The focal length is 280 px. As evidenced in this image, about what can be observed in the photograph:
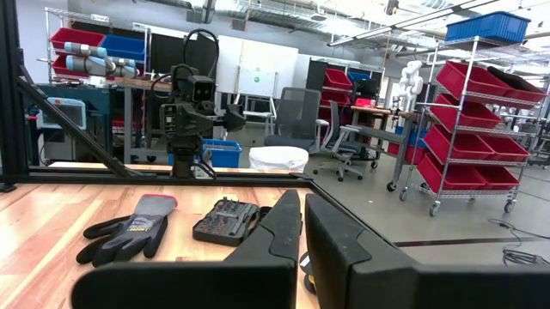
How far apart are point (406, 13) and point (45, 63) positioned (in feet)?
18.49

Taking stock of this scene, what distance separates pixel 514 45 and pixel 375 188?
1990 mm

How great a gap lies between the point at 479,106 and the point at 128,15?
535.7 cm

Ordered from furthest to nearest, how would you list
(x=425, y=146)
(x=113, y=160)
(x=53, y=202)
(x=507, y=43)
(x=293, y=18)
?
1. (x=293, y=18)
2. (x=425, y=146)
3. (x=507, y=43)
4. (x=113, y=160)
5. (x=53, y=202)

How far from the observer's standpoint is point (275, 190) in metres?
0.78

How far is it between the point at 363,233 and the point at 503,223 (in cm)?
370.2

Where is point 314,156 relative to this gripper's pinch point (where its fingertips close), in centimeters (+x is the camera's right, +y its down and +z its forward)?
(62.5, -1.8, 446.7)

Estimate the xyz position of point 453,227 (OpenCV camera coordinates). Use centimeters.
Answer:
(168.4, 67.8, 262.7)

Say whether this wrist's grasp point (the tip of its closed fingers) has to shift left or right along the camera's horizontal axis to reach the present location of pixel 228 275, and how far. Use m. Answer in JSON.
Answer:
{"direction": "left", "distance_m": 0.017}

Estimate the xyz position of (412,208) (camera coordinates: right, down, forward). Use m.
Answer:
(1.471, 0.558, 3.001)

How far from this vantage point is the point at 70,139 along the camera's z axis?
2271 millimetres

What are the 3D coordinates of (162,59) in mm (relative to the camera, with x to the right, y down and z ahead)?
(-1425, -1221, 3487)

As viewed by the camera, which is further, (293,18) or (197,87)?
(293,18)

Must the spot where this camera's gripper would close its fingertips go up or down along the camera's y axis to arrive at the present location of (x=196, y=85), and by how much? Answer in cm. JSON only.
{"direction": "up", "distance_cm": 16.4}

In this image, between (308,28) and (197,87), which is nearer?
(197,87)

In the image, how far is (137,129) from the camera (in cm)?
266.1

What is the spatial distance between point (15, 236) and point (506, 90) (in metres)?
3.59

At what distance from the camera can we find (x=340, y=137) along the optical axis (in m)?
3.77

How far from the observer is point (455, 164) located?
2.97m

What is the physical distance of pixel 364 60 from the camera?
17.934 ft

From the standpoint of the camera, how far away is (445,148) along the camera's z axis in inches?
110.77

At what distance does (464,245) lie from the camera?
228.1 centimetres

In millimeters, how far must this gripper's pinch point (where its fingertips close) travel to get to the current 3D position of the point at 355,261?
51

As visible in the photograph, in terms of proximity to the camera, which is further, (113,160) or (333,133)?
(333,133)

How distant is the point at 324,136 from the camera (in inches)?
150.67

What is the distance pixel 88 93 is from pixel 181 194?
200.0cm

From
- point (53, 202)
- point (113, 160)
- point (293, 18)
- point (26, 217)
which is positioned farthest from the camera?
point (293, 18)
